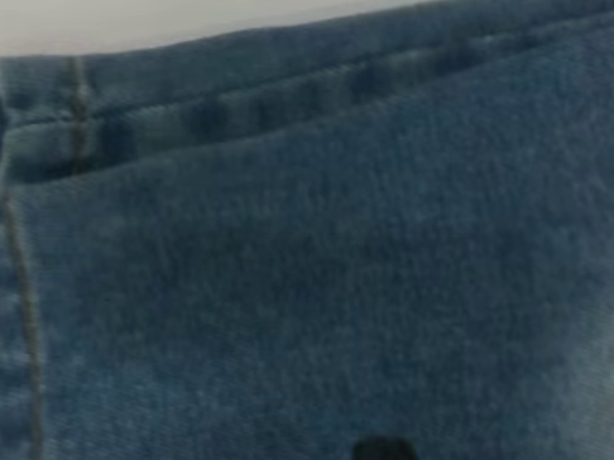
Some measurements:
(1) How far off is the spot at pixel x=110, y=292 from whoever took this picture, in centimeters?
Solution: Looks like 21.4 cm.
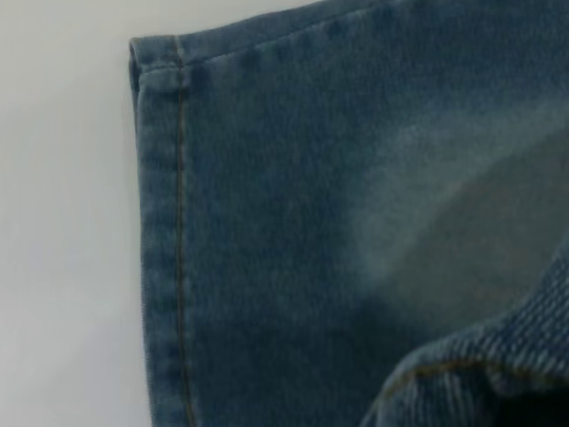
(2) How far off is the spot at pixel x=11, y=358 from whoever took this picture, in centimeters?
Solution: Looks like 28.2 cm.
